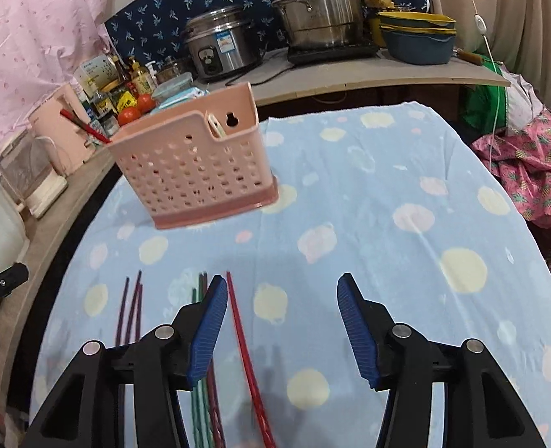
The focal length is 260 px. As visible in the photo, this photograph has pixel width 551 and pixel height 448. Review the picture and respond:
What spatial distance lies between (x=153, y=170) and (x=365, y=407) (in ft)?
1.05

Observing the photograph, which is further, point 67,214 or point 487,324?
point 67,214

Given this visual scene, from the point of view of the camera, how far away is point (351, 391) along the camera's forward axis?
0.17 metres

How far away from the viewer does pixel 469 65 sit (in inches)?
19.70

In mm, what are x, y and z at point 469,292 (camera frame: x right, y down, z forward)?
(178, 64, 185)

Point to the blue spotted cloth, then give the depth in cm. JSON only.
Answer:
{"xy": [386, 195], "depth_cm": 29.1}

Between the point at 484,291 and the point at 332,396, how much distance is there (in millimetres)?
167

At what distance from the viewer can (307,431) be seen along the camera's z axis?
152 mm

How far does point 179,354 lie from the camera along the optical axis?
0.234 ft

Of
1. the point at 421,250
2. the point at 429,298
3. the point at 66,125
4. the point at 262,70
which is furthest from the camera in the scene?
the point at 262,70

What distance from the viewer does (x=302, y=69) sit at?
65.1cm

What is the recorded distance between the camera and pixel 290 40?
669mm

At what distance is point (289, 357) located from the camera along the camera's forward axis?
19.9 centimetres

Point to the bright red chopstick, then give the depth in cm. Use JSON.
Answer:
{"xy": [250, 372], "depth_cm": 19.5}

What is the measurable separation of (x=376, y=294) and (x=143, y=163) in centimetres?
28.6

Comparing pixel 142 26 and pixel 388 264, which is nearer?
pixel 388 264

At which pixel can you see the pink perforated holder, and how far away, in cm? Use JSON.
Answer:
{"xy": [192, 170], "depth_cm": 28.6}

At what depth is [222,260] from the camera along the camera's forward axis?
287 mm

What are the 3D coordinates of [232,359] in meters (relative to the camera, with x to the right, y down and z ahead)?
(-0.039, 0.121, 0.209)

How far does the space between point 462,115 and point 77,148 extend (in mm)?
1200
